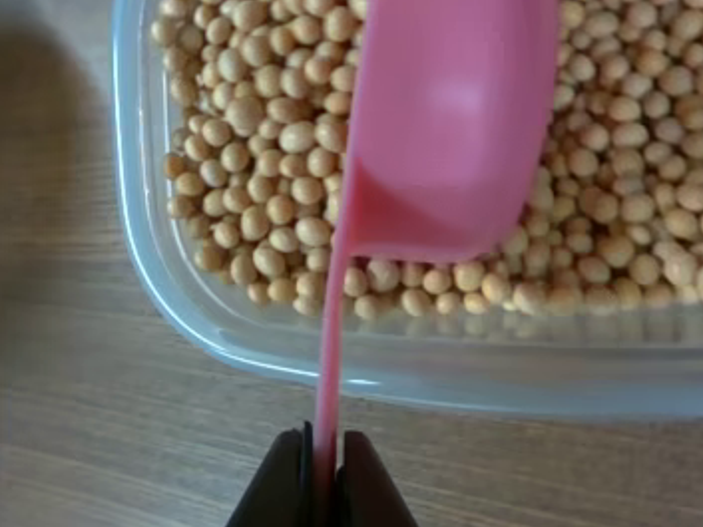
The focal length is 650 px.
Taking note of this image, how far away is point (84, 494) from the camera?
0.262m

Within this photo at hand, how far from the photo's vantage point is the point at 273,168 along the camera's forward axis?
14.1cm

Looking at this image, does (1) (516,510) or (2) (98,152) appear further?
(2) (98,152)

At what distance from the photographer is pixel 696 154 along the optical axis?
0.136 m

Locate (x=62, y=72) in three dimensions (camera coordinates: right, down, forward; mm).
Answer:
(-115, -76, 247)

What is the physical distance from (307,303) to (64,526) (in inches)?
7.80

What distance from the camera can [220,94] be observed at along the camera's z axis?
0.141 m

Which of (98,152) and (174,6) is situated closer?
(174,6)

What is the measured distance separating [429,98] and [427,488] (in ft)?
0.446

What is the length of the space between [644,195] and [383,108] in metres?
0.066

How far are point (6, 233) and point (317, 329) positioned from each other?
7.53 inches

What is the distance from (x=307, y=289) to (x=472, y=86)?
0.183 feet

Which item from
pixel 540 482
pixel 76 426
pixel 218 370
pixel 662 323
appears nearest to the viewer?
pixel 662 323

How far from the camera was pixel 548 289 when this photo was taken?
0.453 ft

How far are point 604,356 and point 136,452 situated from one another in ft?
0.633

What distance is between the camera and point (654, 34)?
0.135 metres

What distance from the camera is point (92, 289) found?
25.0cm

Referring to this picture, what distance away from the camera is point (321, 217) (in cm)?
14.1

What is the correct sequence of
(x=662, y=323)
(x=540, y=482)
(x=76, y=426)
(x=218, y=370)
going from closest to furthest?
(x=662, y=323) → (x=540, y=482) → (x=218, y=370) → (x=76, y=426)

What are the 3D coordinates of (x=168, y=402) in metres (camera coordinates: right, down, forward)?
(-0.068, 0.052, 0.240)

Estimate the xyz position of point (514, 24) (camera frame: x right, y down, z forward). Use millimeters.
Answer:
(27, -40, 107)

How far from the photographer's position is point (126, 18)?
0.141 m
